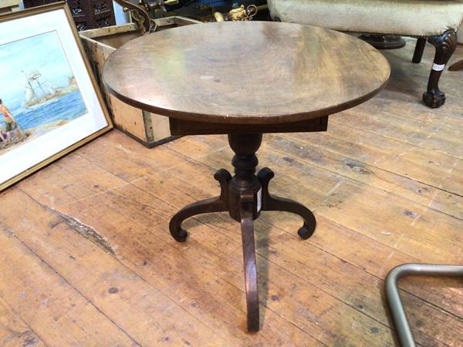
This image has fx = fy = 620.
Depth estimate for the wooden crate near (119, 109), please. Measure in m.
About 2.12 meters
Depth estimate for the spot at pixel (325, 98), please. Measure in m.
About 1.26 meters
Depth estimate for the carved furniture leg near (245, 210), please. Measure in m.
About 1.55 meters
Depth estimate for the spot at pixel (371, 178), please. Measure in m.
About 1.90 meters
Depth estimate for the spot at pixel (361, 174), please. Measure in m.
About 1.91 meters
Depth estimate for the spot at pixel (4, 54), please. Measure in m.
About 1.86 meters
Measure how far the carved furniture leg near (245, 210) and the wooden crate near (119, 109) are from each other. Measure in m.
About 0.77 meters
